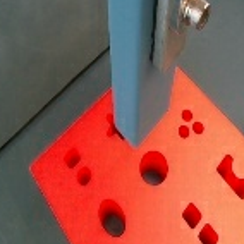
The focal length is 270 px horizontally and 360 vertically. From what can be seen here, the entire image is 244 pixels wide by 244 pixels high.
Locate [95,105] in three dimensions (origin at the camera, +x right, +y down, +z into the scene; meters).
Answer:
(-0.037, -0.018, 0.380)

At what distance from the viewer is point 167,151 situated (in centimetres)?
35.1

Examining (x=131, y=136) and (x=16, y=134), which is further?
(x=16, y=134)

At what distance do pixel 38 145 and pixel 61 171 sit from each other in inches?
3.50

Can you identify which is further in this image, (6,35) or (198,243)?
(6,35)

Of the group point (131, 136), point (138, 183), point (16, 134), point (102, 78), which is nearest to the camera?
point (131, 136)

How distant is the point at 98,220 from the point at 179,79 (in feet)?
0.614

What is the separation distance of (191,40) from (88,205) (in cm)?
29.5

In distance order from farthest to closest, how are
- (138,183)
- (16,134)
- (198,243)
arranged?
(16,134) → (138,183) → (198,243)

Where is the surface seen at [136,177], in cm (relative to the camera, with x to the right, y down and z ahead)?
(1.9, 5.1, 34.0)

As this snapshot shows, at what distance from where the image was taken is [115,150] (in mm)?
354

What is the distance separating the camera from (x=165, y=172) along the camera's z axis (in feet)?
1.176

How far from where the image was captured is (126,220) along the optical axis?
0.321 m

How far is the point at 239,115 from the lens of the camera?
42.2cm

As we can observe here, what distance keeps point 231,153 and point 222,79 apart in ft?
0.450

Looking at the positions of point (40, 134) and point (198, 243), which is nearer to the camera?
point (198, 243)

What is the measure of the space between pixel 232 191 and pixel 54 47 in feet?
1.006

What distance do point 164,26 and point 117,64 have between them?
42 mm

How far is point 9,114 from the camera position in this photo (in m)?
0.409

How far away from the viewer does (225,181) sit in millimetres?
360

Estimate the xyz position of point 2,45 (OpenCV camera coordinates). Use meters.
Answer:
(-0.176, -0.085, 0.398)

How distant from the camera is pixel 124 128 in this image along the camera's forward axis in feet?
0.646

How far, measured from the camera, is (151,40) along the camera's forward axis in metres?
0.142
